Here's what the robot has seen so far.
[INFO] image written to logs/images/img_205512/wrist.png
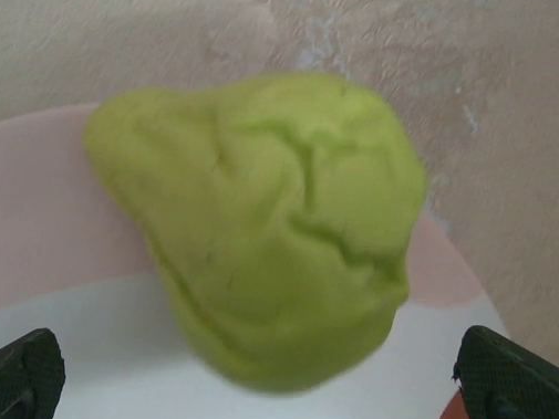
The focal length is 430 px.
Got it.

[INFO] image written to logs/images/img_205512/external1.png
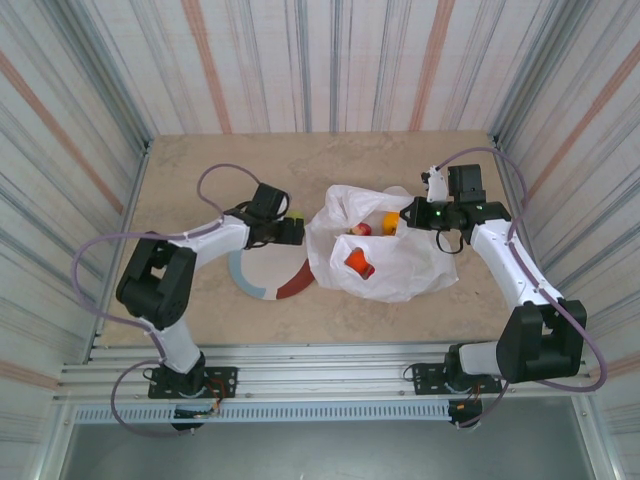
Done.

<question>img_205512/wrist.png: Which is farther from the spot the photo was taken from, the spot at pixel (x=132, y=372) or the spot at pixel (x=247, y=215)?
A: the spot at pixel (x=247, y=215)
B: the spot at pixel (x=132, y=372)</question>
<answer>B</answer>
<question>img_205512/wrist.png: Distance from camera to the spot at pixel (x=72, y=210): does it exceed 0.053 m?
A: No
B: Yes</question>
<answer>B</answer>
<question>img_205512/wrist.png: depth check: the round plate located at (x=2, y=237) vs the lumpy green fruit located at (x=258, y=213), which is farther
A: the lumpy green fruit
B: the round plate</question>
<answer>B</answer>
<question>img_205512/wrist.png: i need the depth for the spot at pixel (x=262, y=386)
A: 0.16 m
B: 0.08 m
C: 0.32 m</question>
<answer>B</answer>
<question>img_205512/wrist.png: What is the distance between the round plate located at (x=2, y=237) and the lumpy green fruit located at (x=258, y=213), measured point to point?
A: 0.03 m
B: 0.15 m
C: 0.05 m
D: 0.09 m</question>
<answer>D</answer>
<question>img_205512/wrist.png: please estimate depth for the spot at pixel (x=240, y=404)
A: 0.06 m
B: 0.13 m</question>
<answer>B</answer>
